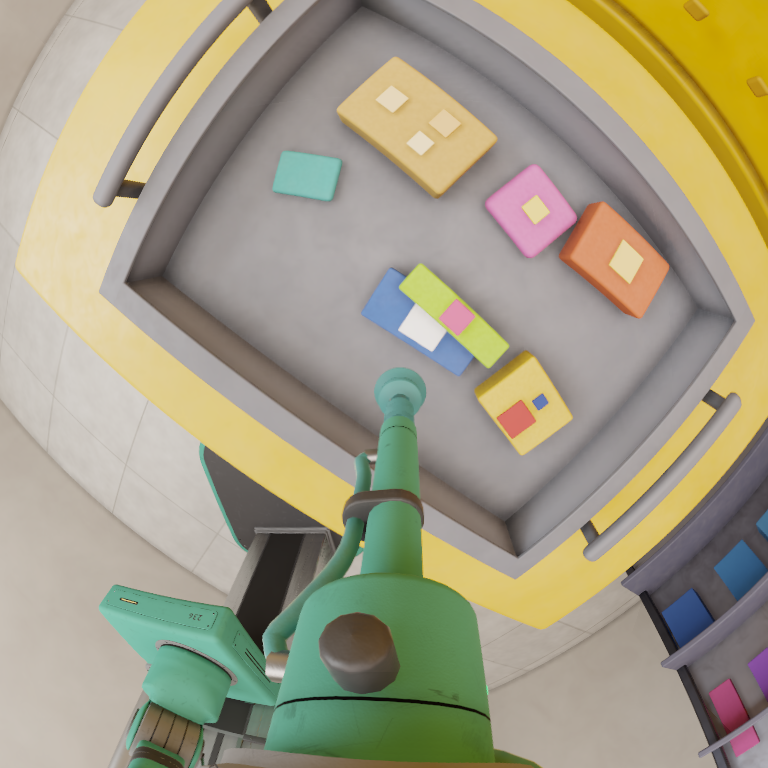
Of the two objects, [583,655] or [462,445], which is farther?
[583,655]

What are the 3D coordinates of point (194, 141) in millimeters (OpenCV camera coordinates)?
(-179, -229, 261)

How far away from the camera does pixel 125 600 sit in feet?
1.619

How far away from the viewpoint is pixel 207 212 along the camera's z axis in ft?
1.191

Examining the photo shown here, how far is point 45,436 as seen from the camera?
141.1cm

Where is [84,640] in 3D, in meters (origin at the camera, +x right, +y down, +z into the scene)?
(-1.308, 1.120, 0.935)

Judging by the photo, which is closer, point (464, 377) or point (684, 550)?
point (464, 377)

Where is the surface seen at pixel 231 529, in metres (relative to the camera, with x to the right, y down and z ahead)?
(-0.536, 0.511, 1.146)

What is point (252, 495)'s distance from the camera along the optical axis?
108.2cm

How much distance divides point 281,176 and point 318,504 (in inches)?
17.01

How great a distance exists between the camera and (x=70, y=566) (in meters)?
1.146

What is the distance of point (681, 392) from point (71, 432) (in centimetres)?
221.4

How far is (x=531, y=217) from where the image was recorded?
0.333 metres

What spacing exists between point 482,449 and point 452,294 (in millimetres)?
204

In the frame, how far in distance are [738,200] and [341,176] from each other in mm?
576

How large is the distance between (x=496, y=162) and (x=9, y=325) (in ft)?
7.428

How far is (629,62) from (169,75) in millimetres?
537

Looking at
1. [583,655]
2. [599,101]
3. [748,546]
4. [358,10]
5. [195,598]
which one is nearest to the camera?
[599,101]

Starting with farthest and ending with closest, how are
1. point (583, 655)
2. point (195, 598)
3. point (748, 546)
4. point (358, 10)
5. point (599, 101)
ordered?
point (583, 655)
point (195, 598)
point (748, 546)
point (358, 10)
point (599, 101)

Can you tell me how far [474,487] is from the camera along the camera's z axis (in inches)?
18.59

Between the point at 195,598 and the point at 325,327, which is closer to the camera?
the point at 325,327

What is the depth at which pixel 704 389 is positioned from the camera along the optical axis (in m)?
0.320

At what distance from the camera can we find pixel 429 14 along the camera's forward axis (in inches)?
9.09
